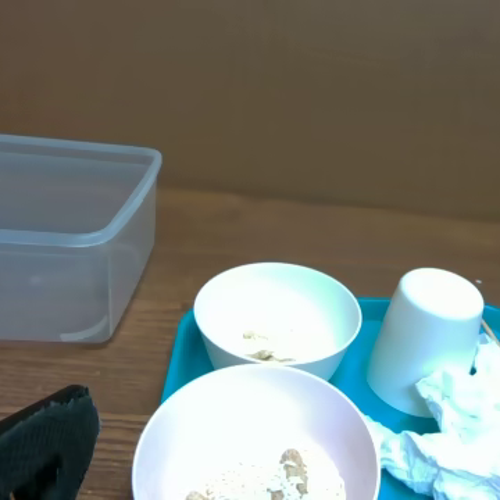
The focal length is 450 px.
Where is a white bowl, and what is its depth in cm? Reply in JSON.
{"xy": [257, 409], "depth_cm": 25.6}
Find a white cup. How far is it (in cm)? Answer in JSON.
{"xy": [427, 342], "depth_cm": 28.7}
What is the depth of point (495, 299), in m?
0.461
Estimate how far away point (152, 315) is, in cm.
37.4
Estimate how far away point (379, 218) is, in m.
0.600
